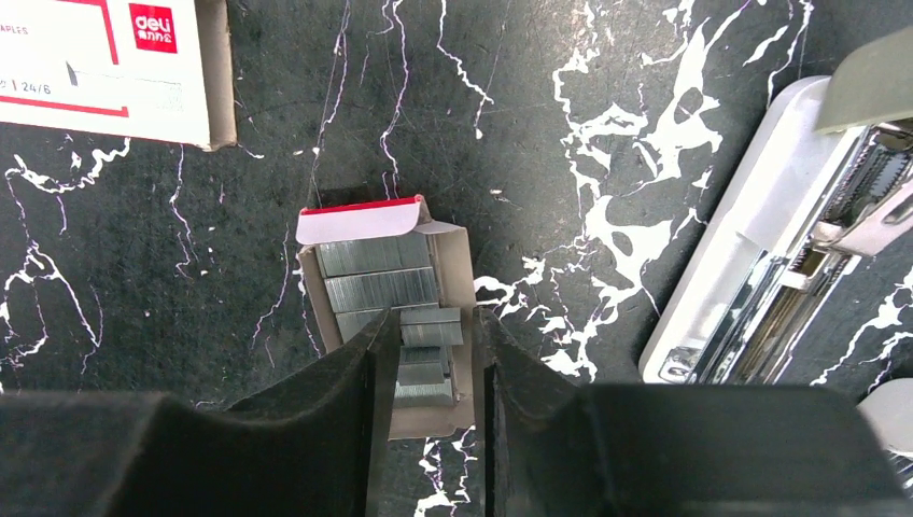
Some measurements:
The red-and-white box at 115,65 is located 11 centimetres from the end effector's fingertips.
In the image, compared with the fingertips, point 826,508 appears lower.
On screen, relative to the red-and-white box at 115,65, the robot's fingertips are lower.
